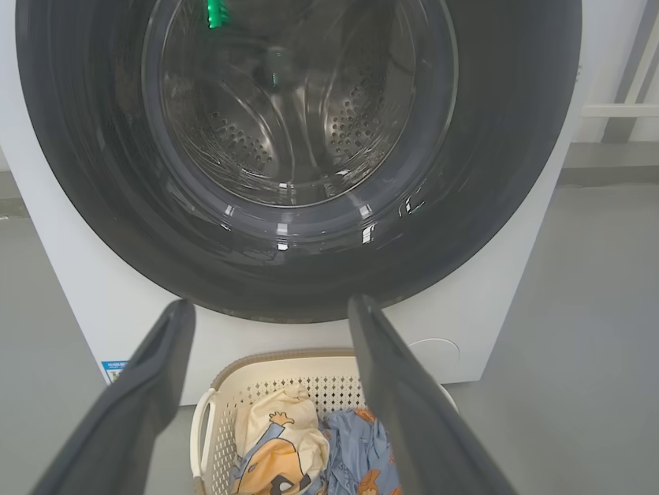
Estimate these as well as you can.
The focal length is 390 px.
What's farther from the viewpoint: the point at column 58, row 369 or the point at column 94, row 160?
Answer:
point at column 58, row 369
Which is the more distant of the point at column 260, row 117 and the point at column 567, row 466?
Answer:
point at column 567, row 466
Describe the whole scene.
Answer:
A white front-loading washing machine with a dark round door and a metal drum stands on a grey floor. In front of it is a cream basket with holes in its sides, holding a cream and orange printed garment and a blue one with orange patterns. Two dark gripper fingers reach in from the bottom of the view, over the basket.
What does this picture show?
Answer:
It shows a gripper's two dark fingers above a basket of clothes in front of a white front-loading washing machine.
Which of the point at column 26, row 348 and the point at column 308, row 332 is at the front, depth-wise?
Answer:
point at column 308, row 332
300 mm: is the point at column 357, row 405 farther than that from the camera?
Answer:
yes
